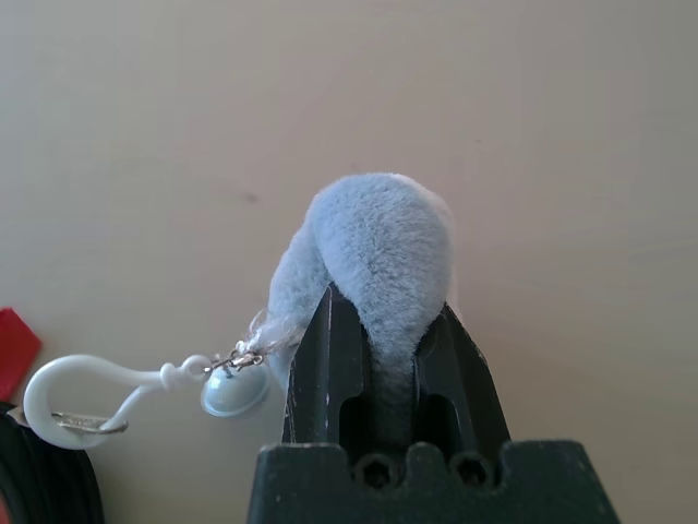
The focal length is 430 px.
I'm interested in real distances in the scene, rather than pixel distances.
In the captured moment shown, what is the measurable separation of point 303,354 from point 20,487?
100mm

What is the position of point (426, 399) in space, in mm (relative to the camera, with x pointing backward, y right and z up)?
(-82, 16, -26)

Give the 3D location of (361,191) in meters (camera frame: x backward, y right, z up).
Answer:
(-0.108, 0.005, 0.018)

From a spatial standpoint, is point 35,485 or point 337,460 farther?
point 35,485

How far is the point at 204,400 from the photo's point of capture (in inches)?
5.83

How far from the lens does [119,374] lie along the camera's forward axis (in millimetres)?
150

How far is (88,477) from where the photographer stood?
132 mm

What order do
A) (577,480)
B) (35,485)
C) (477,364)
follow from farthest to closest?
(35,485) → (477,364) → (577,480)

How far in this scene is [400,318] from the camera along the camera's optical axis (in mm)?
94

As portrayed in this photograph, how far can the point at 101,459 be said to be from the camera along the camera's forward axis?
0.138 meters

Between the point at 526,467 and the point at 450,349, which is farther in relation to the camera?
the point at 450,349

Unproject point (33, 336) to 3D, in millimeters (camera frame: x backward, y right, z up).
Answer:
(-158, -115, -28)

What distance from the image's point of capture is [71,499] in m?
0.126

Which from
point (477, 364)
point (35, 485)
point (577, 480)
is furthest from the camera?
point (35, 485)

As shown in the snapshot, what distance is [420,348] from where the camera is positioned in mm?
90

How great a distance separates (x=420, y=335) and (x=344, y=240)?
0.029 metres

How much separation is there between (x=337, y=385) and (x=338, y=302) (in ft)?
0.081

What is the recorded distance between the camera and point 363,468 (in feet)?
0.204

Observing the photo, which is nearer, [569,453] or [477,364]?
[569,453]

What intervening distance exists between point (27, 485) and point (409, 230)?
0.429 feet

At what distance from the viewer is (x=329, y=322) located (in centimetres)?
9.5

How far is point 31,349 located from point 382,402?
0.454 feet
